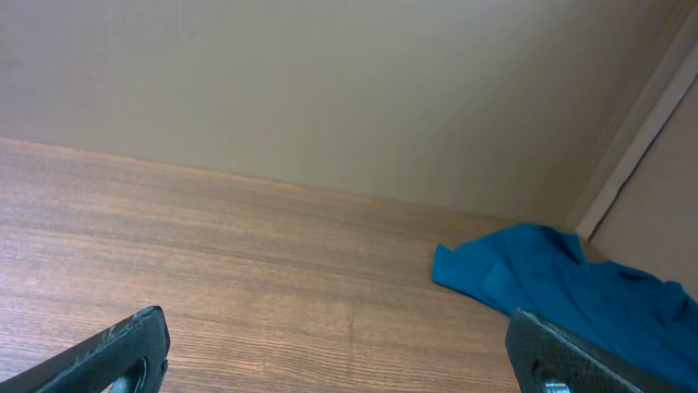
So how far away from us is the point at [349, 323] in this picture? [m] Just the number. 0.354
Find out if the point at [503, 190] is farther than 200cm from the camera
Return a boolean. False
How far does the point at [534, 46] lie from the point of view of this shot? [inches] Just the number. 20.5
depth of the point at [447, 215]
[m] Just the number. 0.634
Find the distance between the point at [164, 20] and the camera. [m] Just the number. 0.489
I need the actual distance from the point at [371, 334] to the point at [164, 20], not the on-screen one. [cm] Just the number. 49.3
